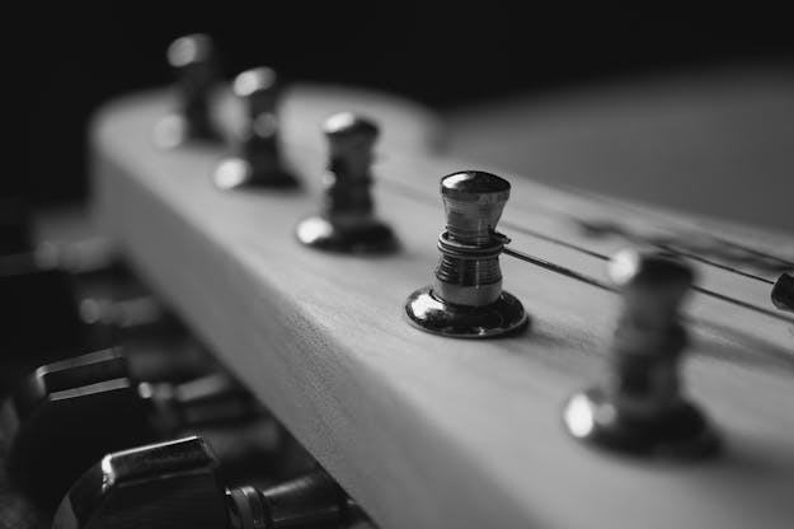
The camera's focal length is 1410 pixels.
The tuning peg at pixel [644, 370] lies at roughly 10 centimetres from the camera.
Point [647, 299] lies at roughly 10 centimetres from the camera.
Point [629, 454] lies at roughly 10 centimetres from the camera.
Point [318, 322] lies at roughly 12 centimetres from the camera.
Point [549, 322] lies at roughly 12 centimetres from the camera.
